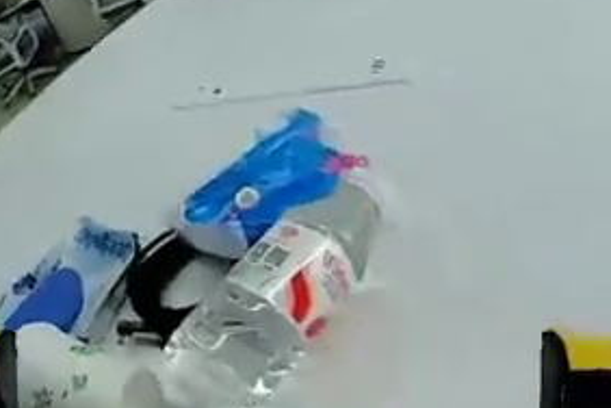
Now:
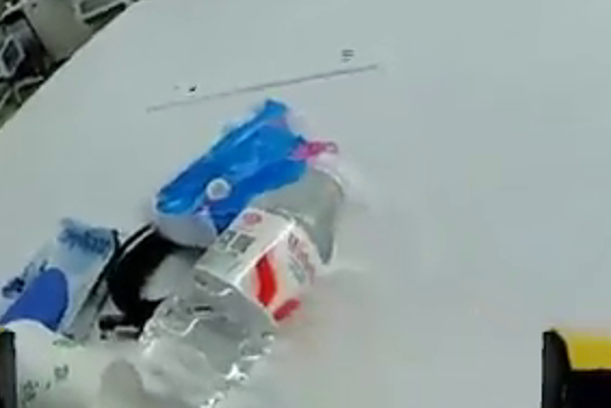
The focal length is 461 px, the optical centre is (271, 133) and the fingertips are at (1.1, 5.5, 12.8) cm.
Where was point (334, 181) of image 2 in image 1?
[368, 196]
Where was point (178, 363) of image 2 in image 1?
[205, 376]
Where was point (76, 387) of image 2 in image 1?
[96, 396]
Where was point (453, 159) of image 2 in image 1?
[486, 178]
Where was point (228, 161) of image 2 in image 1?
[259, 170]
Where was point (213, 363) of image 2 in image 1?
[241, 377]
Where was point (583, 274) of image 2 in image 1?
[606, 292]
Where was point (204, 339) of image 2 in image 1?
[233, 353]
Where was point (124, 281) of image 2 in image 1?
[144, 284]
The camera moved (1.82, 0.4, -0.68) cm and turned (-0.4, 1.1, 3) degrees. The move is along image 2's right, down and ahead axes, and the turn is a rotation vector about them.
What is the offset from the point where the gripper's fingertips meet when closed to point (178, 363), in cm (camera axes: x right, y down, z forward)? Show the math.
Match in image 1: (205, 376)
Lens distortion: too large to triangulate
Depth by eye ≈ 22.6 cm
Right of the camera ≈ -5.1 cm
Down from the camera ≈ 12.6 cm
Offset = (right, down, depth) − fingertips = (-5.1, 12.6, 22.6) − (1.1, 5.5, 12.8) = (-6.2, 7.1, 9.8) cm
Between the fingers? no
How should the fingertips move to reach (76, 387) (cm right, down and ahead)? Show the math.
Match in image 1: (96, 396)
Lens distortion: too large to triangulate
Depth by eye ≈ 21.0 cm
Right of the camera ≈ -10.8 cm
Down from the camera ≈ 14.1 cm
Offset = (right, down, depth) − fingertips = (-10.8, 14.1, 21.0) − (1.1, 5.5, 12.8) = (-11.9, 8.6, 8.2) cm
Between the fingers? no
